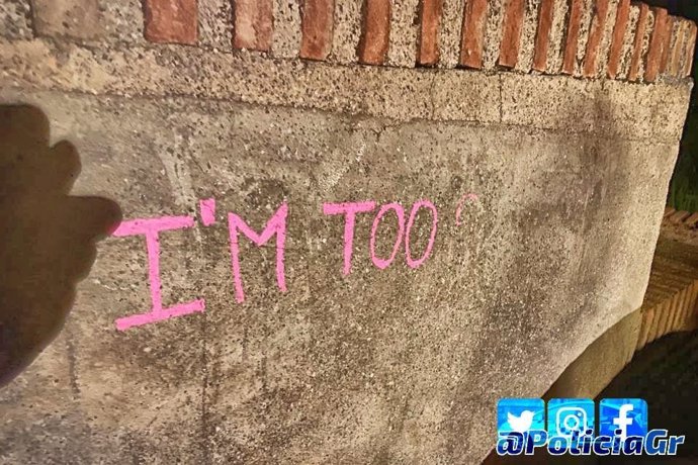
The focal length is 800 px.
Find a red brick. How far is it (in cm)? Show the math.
Position in the image: (657, 44)
Opposite edges: (649, 81), (663, 8)
Size in the image = sqrt((663 - 649)**2 + (81 - 8)**2) = 74 px
Real size ~ 13.0 cm
Depth = focal length * real size / size in the image = 800 * 13.0 / 74 = 140.5 cm
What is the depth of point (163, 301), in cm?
98.0
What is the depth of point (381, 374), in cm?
120.2
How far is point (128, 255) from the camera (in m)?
0.947
